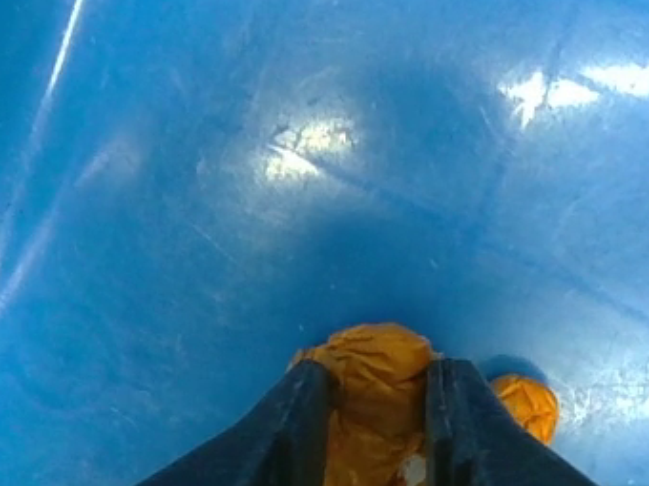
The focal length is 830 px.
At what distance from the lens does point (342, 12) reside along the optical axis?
156mm

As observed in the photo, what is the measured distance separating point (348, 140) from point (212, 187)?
2.8 centimetres

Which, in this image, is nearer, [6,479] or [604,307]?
[604,307]

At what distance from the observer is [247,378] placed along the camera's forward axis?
169mm

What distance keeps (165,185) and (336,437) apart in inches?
2.33

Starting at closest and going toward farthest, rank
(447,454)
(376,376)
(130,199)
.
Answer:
(447,454), (376,376), (130,199)

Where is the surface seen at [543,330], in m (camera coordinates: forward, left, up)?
(0.158, -0.043, -0.017)

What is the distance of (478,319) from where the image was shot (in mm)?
160

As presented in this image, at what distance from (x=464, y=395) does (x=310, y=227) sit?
0.185ft

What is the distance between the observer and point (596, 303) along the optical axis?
15.6 cm

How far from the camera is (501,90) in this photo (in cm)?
15.4

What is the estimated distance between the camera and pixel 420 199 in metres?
0.158

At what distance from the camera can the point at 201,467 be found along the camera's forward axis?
0.093m

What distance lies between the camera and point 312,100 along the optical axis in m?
0.159

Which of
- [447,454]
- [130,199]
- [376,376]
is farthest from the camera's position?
[130,199]

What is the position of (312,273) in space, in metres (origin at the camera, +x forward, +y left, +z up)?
(0.164, 0.002, -0.006)

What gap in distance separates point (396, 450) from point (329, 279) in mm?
37

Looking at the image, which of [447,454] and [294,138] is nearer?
[447,454]

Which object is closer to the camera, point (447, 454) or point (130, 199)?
point (447, 454)

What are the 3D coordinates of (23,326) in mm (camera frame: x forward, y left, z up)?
(174, 60, -17)

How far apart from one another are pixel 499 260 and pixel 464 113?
0.094 feet

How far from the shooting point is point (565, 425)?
160 millimetres

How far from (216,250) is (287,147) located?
2.5 centimetres
